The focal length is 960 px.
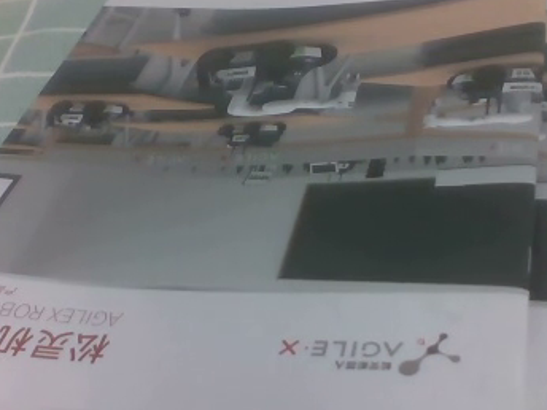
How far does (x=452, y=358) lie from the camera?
0.274 metres

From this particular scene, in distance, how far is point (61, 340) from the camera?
1.001ft

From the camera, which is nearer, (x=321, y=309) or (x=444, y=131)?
(x=321, y=309)

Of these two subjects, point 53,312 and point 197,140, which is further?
point 197,140

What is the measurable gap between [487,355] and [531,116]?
119mm

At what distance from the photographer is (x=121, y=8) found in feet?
1.571

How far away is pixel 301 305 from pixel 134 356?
0.179 ft

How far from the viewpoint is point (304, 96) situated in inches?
15.69

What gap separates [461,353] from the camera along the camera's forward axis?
27.4 centimetres

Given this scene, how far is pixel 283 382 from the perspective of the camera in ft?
0.923

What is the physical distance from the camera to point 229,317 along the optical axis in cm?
30.3

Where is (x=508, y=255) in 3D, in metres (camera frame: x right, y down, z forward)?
(0.072, 0.016, 0.299)

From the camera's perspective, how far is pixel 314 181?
0.352 metres

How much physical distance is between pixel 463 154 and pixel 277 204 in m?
0.069

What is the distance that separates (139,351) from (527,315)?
118 millimetres

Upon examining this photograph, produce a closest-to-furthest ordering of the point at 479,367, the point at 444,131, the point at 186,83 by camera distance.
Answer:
the point at 479,367 → the point at 444,131 → the point at 186,83

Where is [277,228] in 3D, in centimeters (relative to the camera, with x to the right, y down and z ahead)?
(0.1, 0.8, 33.5)

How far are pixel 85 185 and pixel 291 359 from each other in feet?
0.409

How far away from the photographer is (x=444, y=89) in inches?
15.10

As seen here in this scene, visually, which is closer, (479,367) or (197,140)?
(479,367)

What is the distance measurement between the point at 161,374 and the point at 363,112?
5.78 inches

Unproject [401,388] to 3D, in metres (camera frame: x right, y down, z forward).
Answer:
(0.036, 0.052, 0.270)

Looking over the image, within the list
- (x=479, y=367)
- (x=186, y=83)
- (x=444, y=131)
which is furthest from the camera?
(x=186, y=83)
